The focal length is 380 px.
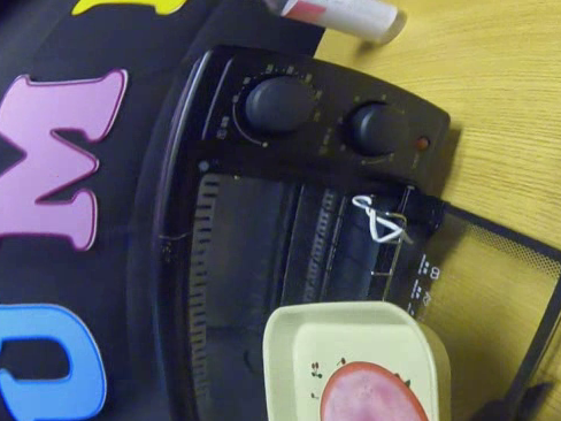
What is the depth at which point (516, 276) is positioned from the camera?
0.610ft

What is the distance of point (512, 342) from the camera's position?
18.0 cm

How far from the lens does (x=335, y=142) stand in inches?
8.72

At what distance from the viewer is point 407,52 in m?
0.33

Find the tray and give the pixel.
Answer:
(301, 343)

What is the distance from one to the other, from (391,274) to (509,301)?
8.6 centimetres

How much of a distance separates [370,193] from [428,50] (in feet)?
0.60

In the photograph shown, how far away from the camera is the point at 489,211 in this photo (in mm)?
215

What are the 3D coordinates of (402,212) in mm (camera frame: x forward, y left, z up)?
(242, -81, -1)

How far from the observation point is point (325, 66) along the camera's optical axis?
8.25 inches

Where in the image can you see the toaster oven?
(264, 244)

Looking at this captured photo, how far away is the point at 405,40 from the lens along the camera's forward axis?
34.0 cm

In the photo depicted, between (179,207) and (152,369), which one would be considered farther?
(152,369)

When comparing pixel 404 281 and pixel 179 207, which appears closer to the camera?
pixel 179 207

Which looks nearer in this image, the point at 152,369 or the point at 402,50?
the point at 402,50

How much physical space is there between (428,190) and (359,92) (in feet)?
0.36

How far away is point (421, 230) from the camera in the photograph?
0.23 metres

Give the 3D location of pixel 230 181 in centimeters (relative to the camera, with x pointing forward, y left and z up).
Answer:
(21.5, 2.9, 1.9)

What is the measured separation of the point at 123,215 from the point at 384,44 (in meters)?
0.52
